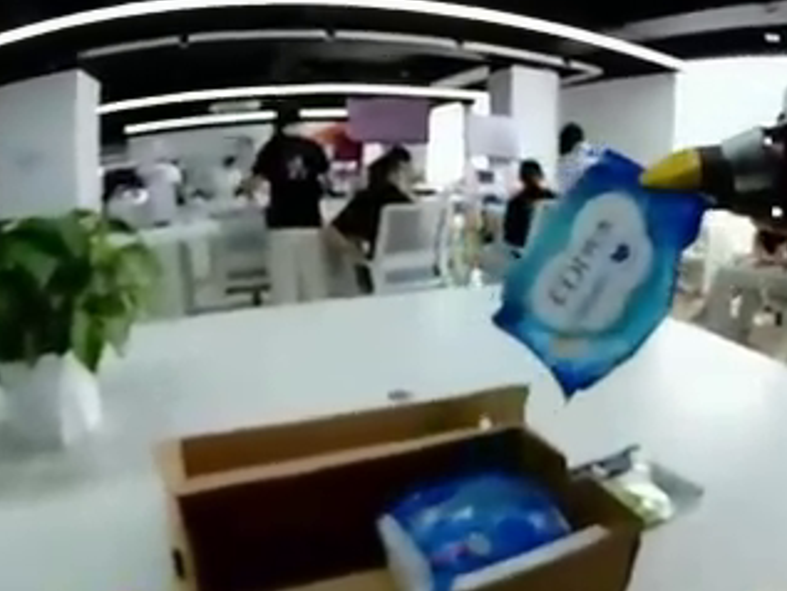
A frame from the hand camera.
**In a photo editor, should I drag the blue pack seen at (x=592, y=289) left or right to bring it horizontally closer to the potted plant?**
Left.

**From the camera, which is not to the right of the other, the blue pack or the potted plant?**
The potted plant.

